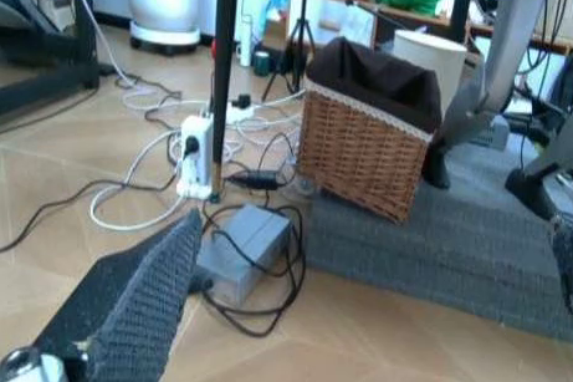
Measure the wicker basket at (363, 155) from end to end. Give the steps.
Actual size ≈ 29.1 cm
Edges: (302, 128), (419, 180)
Size in the image = sqrt((419 - 302)^2 + (180 - 128)^2) = 128 px
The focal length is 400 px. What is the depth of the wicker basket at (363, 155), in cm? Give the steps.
Distance = focal length * actual size / size in the image = 400 * 29.1 / 128 = 90.9 cm
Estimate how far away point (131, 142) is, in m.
1.356
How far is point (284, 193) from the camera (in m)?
1.267
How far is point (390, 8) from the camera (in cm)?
216.7
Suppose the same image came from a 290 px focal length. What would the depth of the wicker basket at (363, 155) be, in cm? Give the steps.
Distance = focal length * actual size / size in the image = 290 * 29.1 / 128 = 65.9 cm
